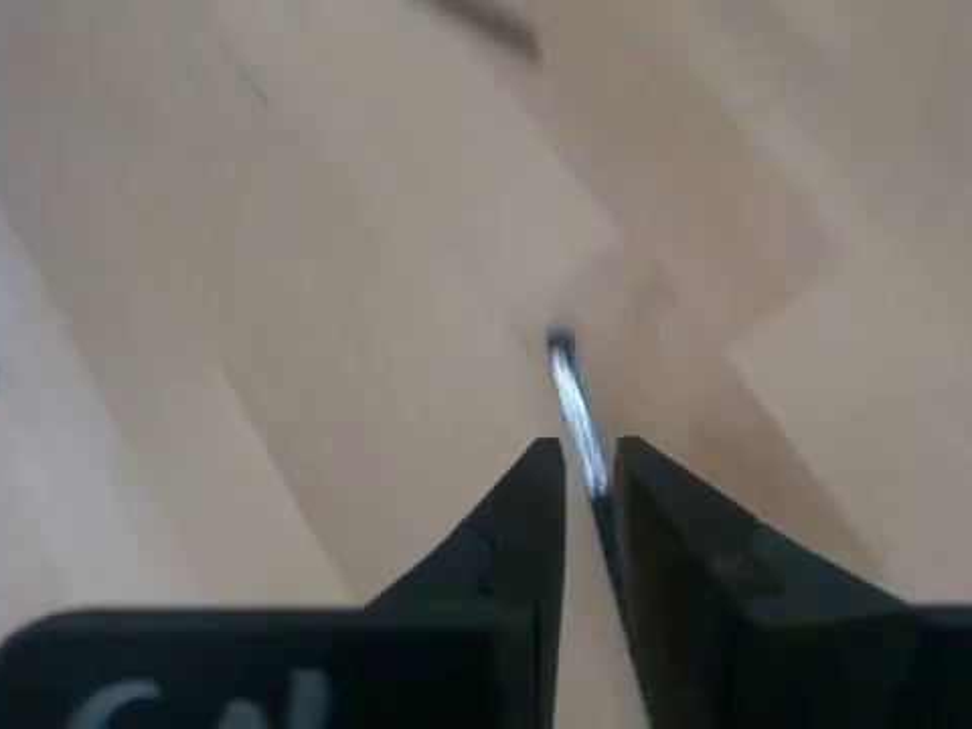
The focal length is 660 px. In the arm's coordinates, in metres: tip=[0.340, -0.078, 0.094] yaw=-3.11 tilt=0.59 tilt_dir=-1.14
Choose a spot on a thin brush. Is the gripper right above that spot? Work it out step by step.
Thin brush: at (574, 414)
Going straight down, the gripper lands at: (636, 482)
Offset right in the picture ≈ -0.018 m
Offset up in the picture ≈ 0.021 m
Picture right, in the arm's axes = (cos(yaw), sin(yaw)) = (cos(-3.11), sin(-3.11)) = (-1.000, -0.032)
Picture up, in the arm's axes = (-sin(yaw), cos(yaw)) = (0.032, -1.000)
Move = offset right × picture right + offset up × picture up = -0.018 × (-1.000, -0.032) + 0.021 × (0.032, -1.000) = (0.019, -0.020) m
Goal = tip + move = (0.340, -0.078) + (0.019, -0.020) = (0.359, -0.098) m
Length of the move = √(0.019² + (-0.020)²) = 0.028 m
Lined up (within 0.02 m)? 0.028 ≥ 0.02, so no
